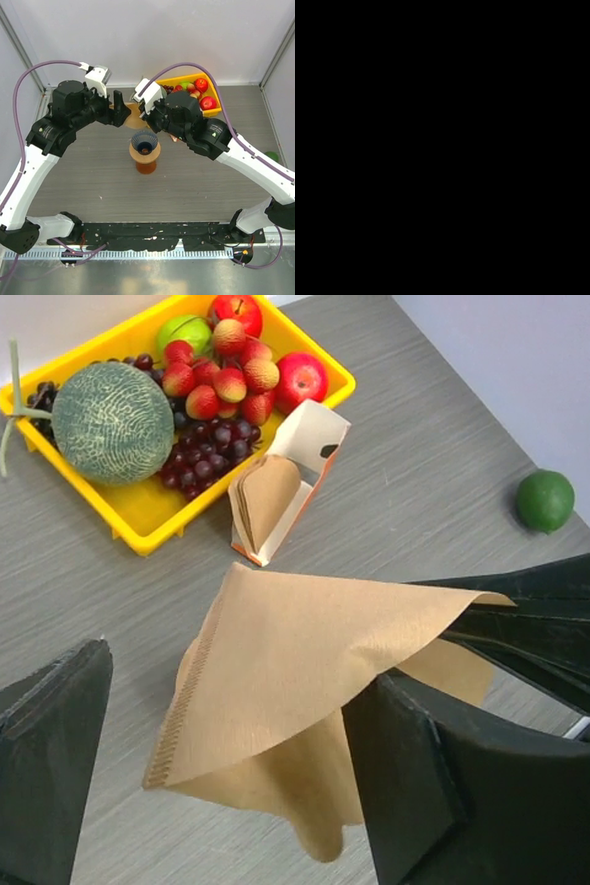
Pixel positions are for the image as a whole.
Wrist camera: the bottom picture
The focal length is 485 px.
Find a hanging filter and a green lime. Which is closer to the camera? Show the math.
Hanging filter: at (306, 652), depth ≈ 13.1 cm
Green lime: at (545, 499), depth ≈ 63.1 cm
Comparison: 13.1 < 63.1
Closer: hanging filter
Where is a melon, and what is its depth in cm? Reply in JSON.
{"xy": [112, 421], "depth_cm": 44.0}
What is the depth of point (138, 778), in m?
0.473
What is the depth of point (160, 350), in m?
0.602
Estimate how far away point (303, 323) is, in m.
0.730
